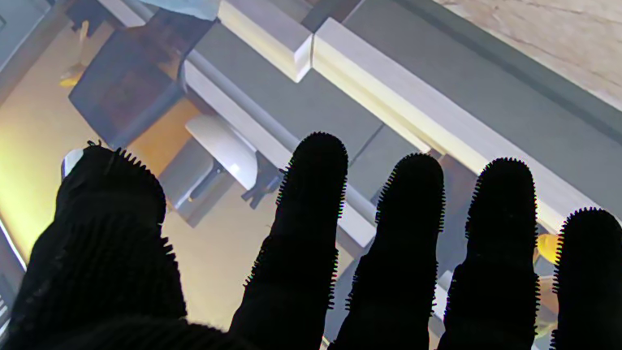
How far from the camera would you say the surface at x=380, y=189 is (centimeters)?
About 49.2 cm.

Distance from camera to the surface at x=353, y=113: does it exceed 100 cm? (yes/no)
No.

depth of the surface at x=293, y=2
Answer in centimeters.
About 59.9 cm.

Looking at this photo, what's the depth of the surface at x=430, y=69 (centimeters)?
About 50.1 cm.

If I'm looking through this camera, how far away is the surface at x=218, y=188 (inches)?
About 22.8 in.

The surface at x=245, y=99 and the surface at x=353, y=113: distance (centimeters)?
About 15.3 cm.

